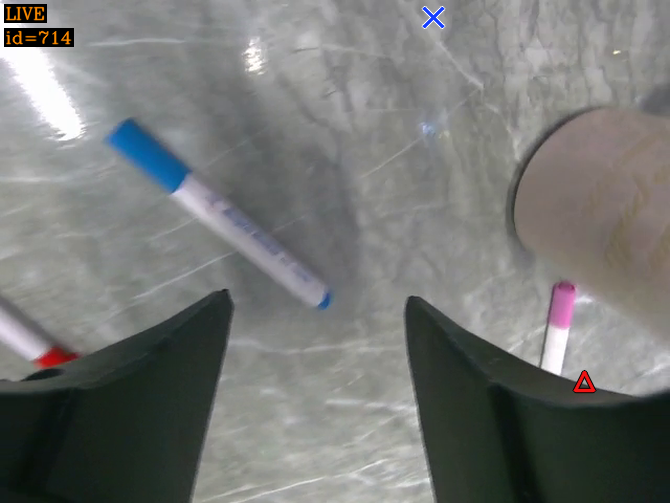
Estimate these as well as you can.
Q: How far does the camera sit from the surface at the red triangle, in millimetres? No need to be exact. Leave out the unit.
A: 324
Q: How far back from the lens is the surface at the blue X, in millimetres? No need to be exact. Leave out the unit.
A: 166
